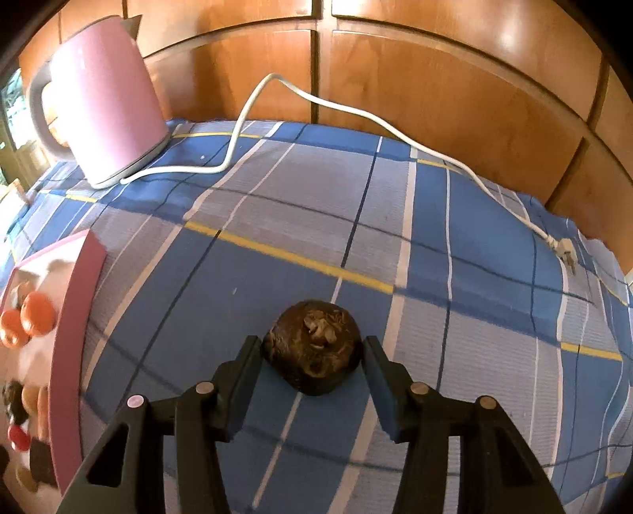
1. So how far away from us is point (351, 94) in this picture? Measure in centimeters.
24.6 cm
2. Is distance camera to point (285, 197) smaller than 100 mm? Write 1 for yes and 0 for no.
0
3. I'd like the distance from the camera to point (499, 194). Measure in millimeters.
225 mm
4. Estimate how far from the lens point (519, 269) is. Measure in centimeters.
15.6 cm
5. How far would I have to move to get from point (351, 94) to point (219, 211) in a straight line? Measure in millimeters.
229 mm
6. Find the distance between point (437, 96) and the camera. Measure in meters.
0.205 m
